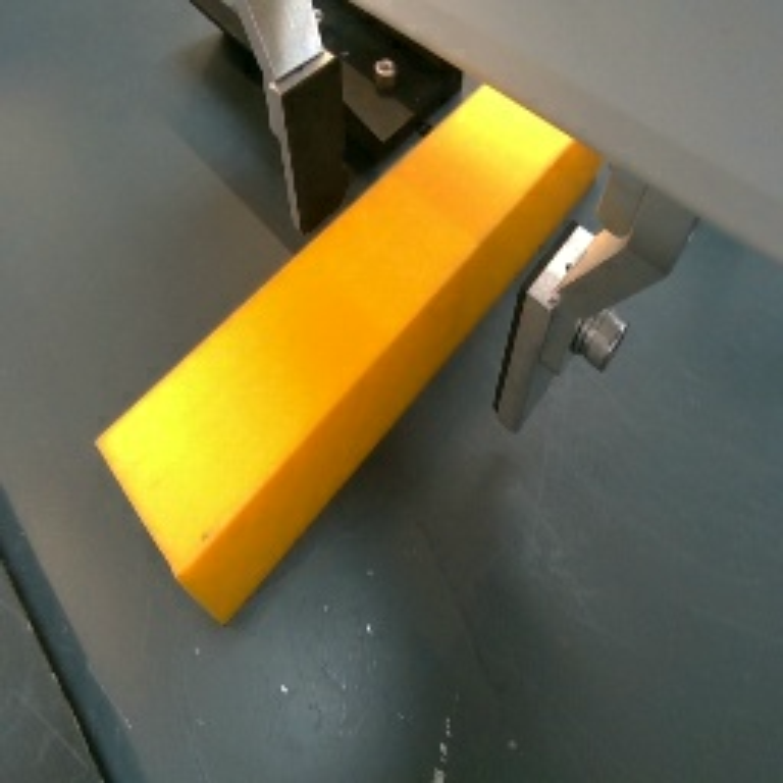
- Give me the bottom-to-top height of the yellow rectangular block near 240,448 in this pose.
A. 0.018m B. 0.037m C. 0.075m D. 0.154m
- B
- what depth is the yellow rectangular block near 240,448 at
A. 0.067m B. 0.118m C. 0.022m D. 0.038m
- B
